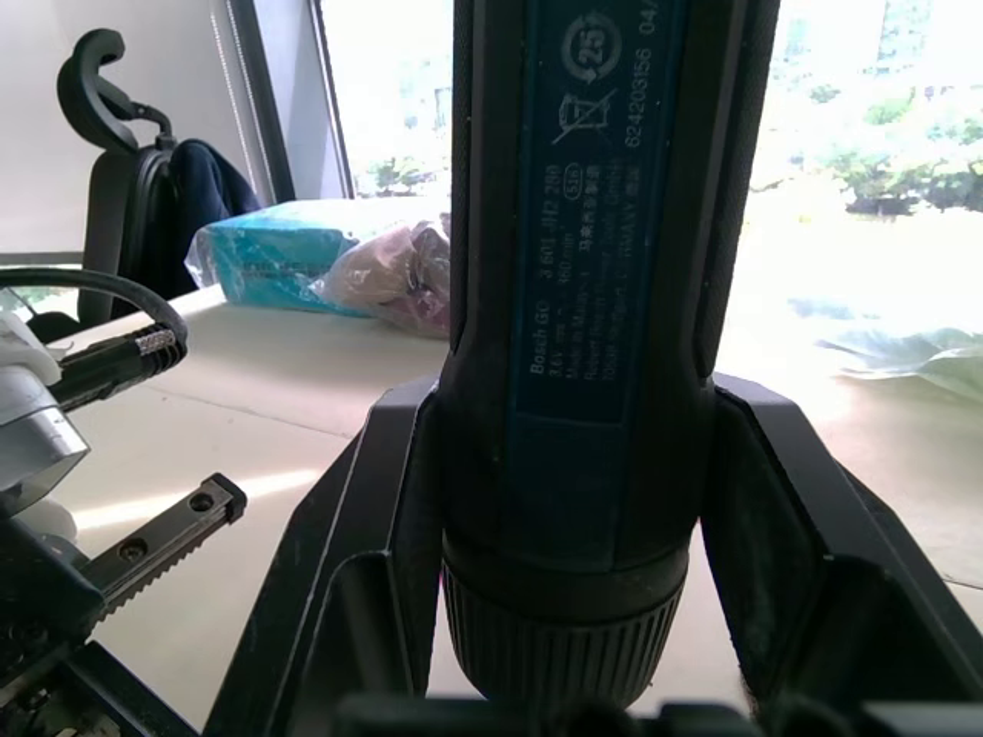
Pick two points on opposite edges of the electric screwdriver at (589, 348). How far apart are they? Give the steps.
Actual size: about 3.2 cm
Opposite edges: (451, 342), (715, 355)
Apparent size = sqrt((715 - 451)^2 + (355 - 342)^2) = 264 px
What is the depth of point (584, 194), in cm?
6.2
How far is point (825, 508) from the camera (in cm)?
6.0
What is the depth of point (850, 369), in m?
0.366
